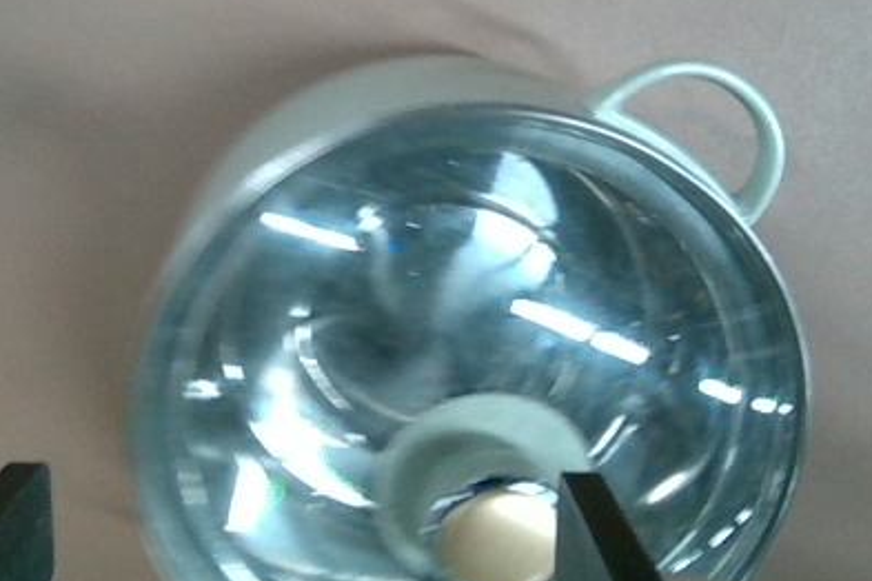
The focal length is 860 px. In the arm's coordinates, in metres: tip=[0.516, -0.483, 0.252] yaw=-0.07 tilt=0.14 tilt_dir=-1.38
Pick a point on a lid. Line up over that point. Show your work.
Lid: pixel (489, 298)
Where the gripper would land: (316, 239)
Error right in the image ≈ 0.079 m
Error up in the image ≈ -0.042 m
Image right, in the arm's axes = (cos(yaw), sin(yaw)) = (cos(-0.07), sin(-0.07)) = (0.998, -0.070)
Image up, in the arm's axes = (-sin(yaw), cos(yaw)) = (0.070, 0.998)
Move = error right × image right + error up × image up = 0.079 × (0.998, -0.070) + (-0.042) × (0.070, 0.998) = (0.076, -0.047) m
Target = tip + move = (0.516, -0.483) + (0.076, -0.047) = (0.592, -0.530) m
Distance to move = √(0.076² + (-0.047)²) = 0.089 m
Lined up before moving (within 0.02 m)? 0.089 ≥ 0.02, so no
